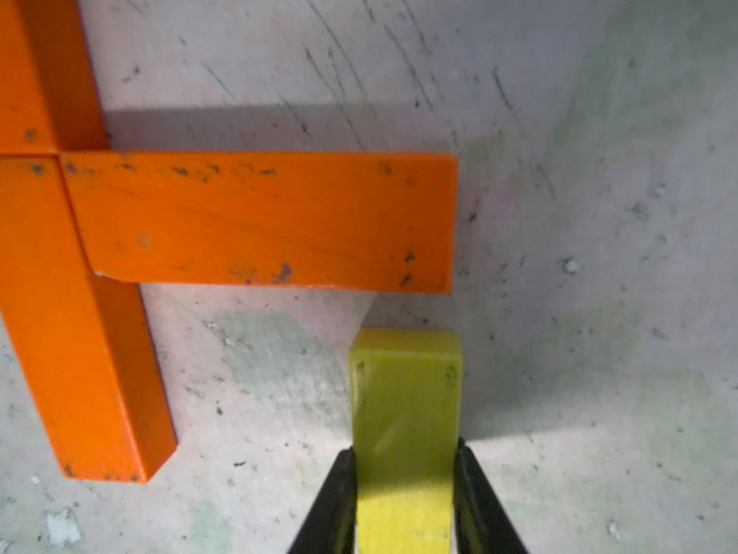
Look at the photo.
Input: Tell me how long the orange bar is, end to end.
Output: About 9.1 cm.
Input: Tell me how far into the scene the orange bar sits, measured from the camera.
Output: About 7.5 cm.
